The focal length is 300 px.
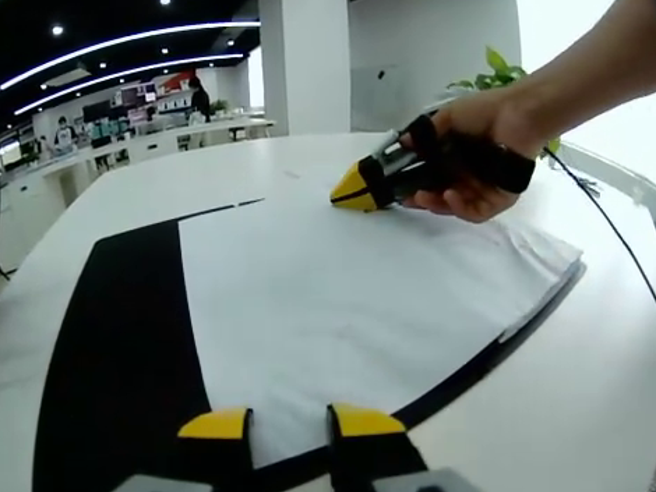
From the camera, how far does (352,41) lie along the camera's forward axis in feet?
10.745

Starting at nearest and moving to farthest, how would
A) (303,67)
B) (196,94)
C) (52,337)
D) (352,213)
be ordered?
1. (52,337)
2. (352,213)
3. (303,67)
4. (196,94)

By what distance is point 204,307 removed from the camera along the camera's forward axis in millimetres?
178

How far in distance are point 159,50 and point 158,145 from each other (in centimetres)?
478.1

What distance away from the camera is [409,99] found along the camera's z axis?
2.839 metres

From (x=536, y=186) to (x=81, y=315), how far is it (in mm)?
833

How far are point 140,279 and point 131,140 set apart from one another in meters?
2.635

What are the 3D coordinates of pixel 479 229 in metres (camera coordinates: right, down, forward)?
(0.156, -0.020, 0.273)

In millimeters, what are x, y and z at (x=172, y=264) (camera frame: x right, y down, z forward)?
(-133, 14, 228)

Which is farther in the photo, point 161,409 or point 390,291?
point 390,291

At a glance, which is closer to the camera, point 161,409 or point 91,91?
point 161,409

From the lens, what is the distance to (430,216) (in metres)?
0.295

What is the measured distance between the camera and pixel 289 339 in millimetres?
154

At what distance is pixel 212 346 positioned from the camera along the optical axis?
0.148 metres

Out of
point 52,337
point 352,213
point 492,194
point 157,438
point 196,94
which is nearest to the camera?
point 157,438

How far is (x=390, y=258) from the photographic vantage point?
0.735 feet

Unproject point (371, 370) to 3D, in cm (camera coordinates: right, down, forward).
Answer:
(2.3, 6.1, 13.5)

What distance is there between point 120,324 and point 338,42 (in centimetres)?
320.6

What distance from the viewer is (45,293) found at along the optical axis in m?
0.180

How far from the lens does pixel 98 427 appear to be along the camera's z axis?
9.0 centimetres

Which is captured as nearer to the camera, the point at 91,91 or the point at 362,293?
the point at 362,293

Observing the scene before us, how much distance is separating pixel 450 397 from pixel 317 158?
1.858ft

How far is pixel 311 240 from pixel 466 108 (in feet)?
0.581
